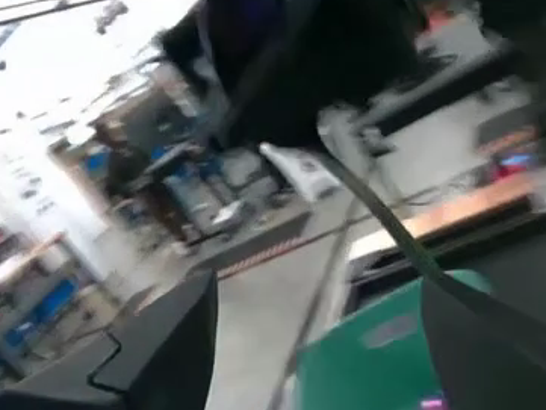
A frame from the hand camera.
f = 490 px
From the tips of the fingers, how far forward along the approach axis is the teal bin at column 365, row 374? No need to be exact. 12 inches.
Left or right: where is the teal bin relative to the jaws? Right.
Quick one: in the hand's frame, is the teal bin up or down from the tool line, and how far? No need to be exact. Down 11 inches.
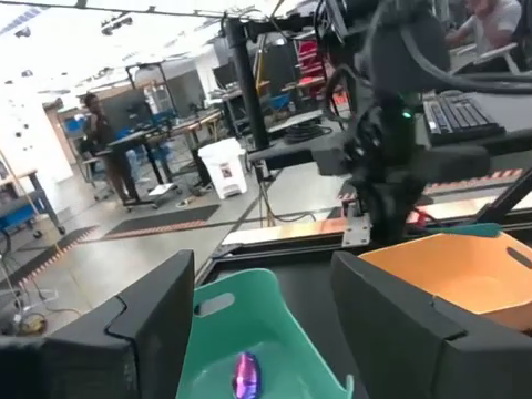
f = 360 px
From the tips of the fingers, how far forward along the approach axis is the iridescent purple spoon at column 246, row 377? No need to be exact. 10 inches.
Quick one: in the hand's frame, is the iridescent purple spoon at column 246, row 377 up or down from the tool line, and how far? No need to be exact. Down 12 inches.
